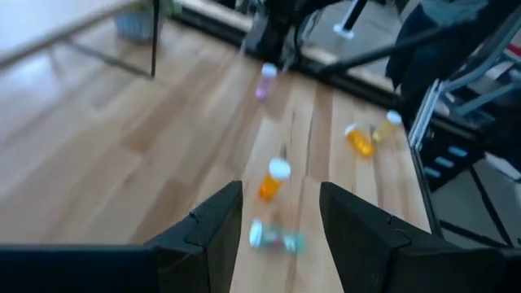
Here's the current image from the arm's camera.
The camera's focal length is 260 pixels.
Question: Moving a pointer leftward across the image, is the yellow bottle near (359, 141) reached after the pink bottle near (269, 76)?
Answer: no

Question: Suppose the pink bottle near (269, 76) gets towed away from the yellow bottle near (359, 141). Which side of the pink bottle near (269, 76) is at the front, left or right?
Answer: left

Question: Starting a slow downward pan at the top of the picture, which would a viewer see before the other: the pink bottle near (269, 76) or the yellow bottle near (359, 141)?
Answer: the pink bottle

